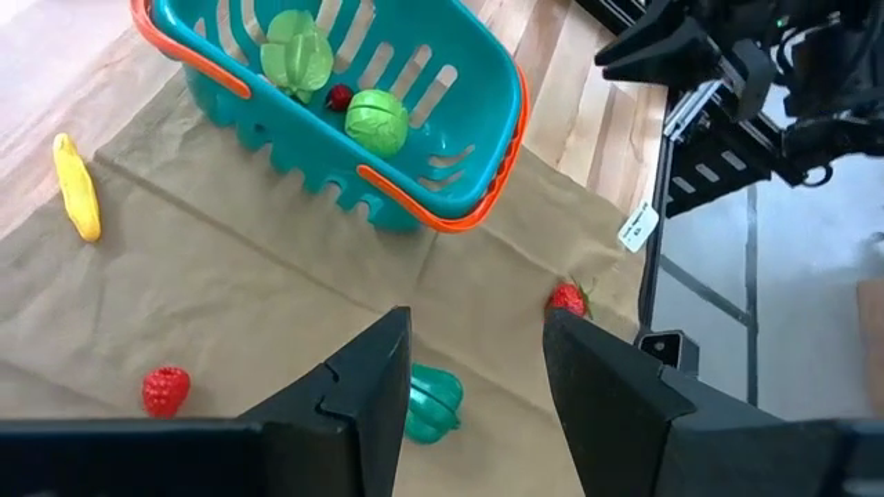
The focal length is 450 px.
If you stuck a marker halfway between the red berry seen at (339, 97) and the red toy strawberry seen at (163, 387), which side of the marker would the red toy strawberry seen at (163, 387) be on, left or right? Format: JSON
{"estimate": "left"}
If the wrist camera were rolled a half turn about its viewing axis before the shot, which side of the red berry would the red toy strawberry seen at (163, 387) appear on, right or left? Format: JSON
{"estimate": "right"}
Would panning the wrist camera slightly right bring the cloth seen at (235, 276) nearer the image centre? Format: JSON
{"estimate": "no"}
